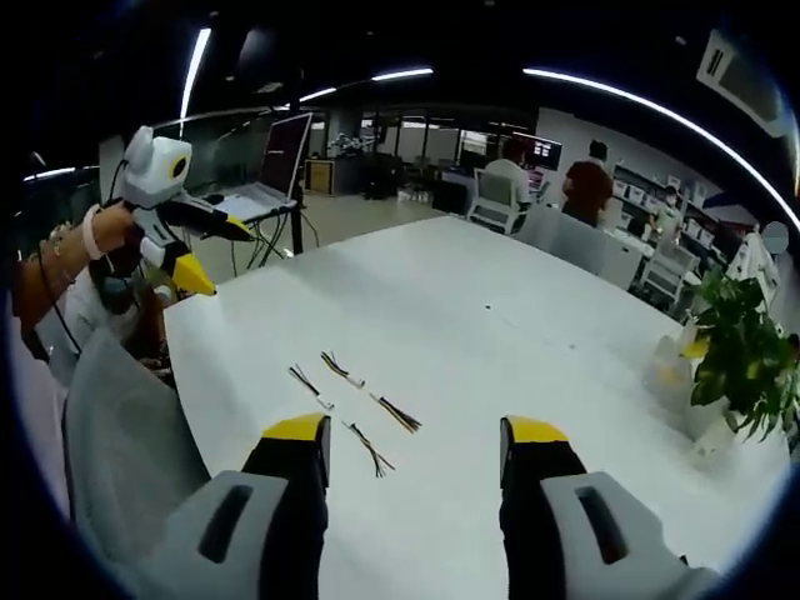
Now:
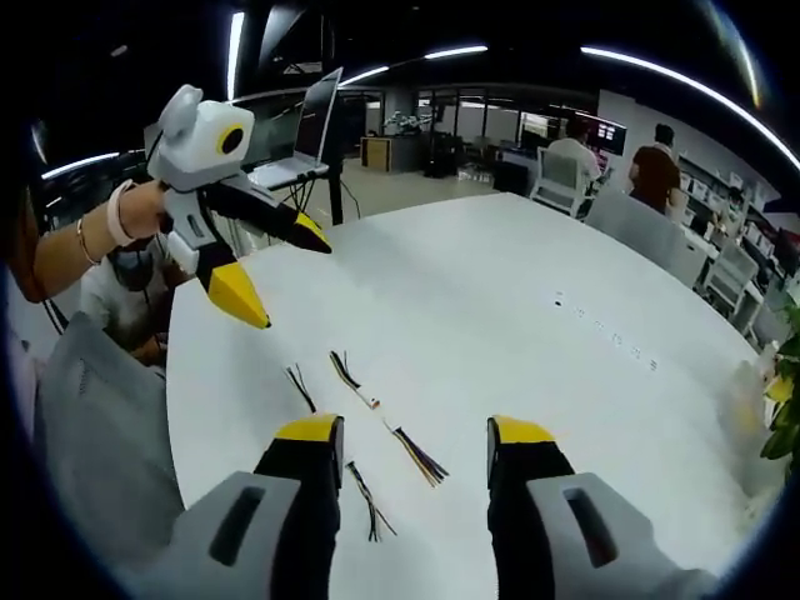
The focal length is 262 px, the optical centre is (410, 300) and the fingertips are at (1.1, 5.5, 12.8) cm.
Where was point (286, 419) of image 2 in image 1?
[285, 411]
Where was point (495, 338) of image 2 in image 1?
[443, 335]
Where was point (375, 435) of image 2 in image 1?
[365, 405]
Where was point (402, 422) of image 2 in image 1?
[383, 394]
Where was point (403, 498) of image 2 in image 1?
[393, 443]
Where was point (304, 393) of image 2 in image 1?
[307, 383]
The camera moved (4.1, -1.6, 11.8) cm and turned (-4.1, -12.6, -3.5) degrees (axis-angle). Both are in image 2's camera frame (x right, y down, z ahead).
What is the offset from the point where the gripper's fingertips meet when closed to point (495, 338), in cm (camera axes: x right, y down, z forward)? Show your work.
In image 1: (443, 335)
Lens distortion: too large to triangulate
Depth ~ 33.6 cm
Right of the camera ~ 11.4 cm
Down from the camera ~ 5.0 cm
From the fingertips = (right, down, depth) - fingertips = (11.4, 5.0, 33.6) - (1.1, 5.5, 12.8) = (10.3, -0.5, 20.8) cm
If I closed now, would that point be between the fingertips? no
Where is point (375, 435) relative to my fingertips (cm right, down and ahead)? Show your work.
In image 1: (365, 405)
Lens distortion: too large to triangulate
Depth ~ 22.8 cm
Right of the camera ~ -3.4 cm
Down from the camera ~ 13.1 cm
From the fingertips = (right, down, depth) - fingertips = (-3.4, 13.1, 22.8) - (1.1, 5.5, 12.8) = (-4.5, 7.6, 10.0) cm
If I closed now, would that point be between the fingertips? no
